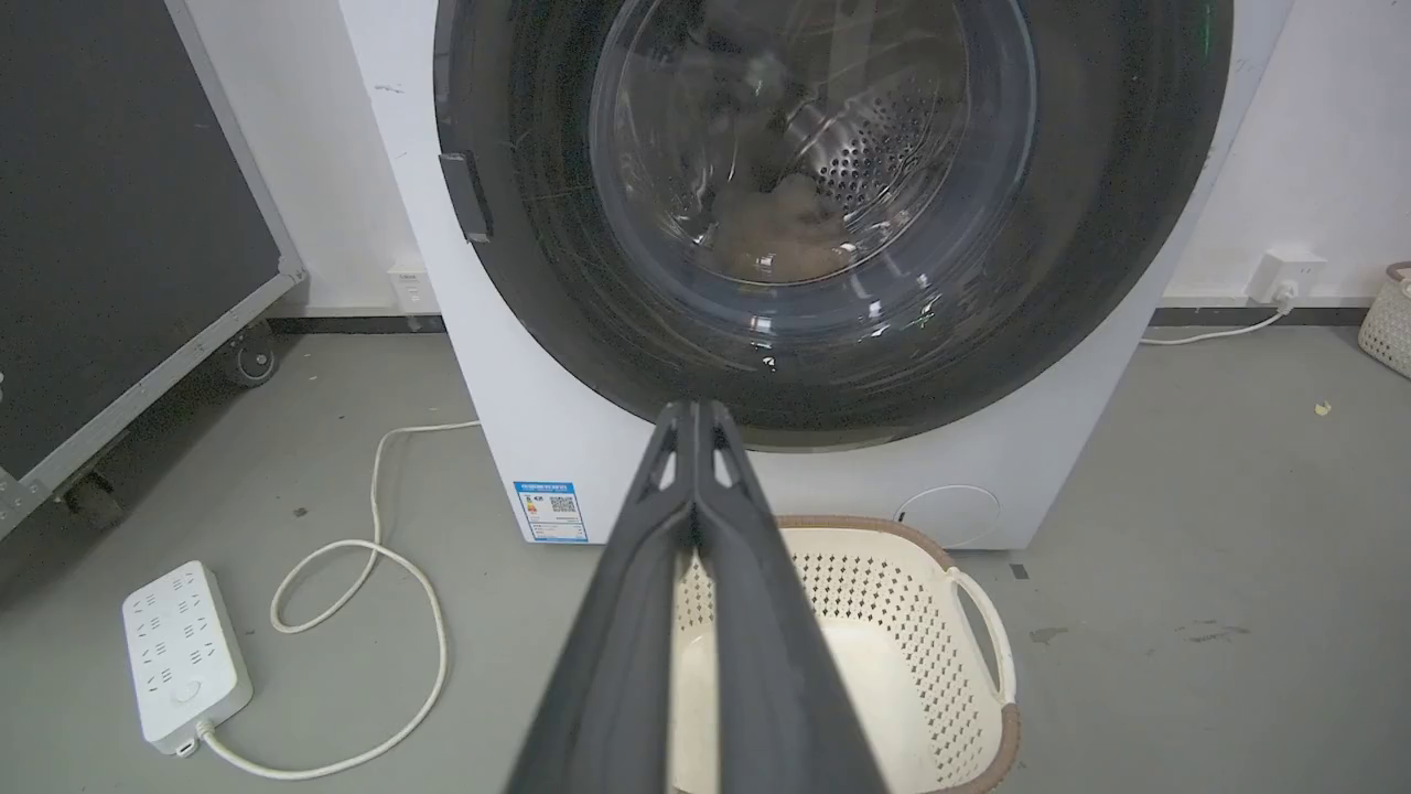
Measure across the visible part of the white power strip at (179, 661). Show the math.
Actual size: about 11.3 cm
Opposite edges: (133, 678), (236, 642)
Apparent size = sqrt((236 - 133)^2 + (678 - 642)^2) = 109 px
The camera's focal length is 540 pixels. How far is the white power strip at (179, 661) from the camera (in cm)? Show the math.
Distance = focal length * actual size / apparent size = 540 * 11.3 / 109 = 56.0 cm
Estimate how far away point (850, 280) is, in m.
0.466
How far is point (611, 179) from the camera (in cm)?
41.1
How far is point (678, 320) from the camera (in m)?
0.457
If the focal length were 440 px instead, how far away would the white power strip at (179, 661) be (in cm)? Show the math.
Distance = focal length * actual size / apparent size = 440 * 11.3 / 109 = 45.6 cm
